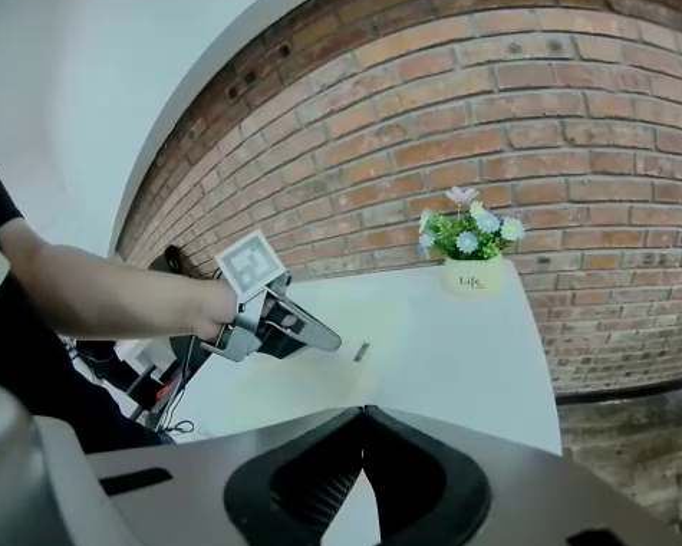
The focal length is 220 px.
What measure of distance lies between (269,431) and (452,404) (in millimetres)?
265

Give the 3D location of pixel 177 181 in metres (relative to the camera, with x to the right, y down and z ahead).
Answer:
(-0.686, -0.395, 0.798)

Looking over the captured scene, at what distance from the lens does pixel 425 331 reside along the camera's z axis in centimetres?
37.0

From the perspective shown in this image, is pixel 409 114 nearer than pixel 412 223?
Yes

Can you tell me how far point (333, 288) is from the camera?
0.66 meters

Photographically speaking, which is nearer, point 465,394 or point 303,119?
point 465,394

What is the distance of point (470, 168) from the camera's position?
40.2 cm

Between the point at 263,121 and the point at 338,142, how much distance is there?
228 mm

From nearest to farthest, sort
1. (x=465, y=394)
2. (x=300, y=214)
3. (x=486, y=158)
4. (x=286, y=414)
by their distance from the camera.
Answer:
(x=465, y=394), (x=286, y=414), (x=486, y=158), (x=300, y=214)

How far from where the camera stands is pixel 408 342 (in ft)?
1.19

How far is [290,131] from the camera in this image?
0.52 meters

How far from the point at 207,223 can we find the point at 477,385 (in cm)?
103.2

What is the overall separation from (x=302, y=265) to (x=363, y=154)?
1.346 feet

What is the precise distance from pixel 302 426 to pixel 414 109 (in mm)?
536

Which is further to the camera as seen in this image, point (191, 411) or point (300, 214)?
point (300, 214)

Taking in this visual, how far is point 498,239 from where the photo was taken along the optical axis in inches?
12.39

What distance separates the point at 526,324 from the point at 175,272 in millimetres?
1386

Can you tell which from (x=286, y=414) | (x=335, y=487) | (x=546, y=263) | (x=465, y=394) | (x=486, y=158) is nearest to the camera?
(x=335, y=487)

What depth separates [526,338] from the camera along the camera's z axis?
261 millimetres

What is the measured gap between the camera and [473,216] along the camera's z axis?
339 mm

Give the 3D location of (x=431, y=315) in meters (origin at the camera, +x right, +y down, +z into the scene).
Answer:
(0.177, 0.081, 0.398)

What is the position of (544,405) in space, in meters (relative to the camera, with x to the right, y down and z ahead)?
(0.250, 0.158, 0.171)

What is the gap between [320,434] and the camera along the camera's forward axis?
7.0 centimetres
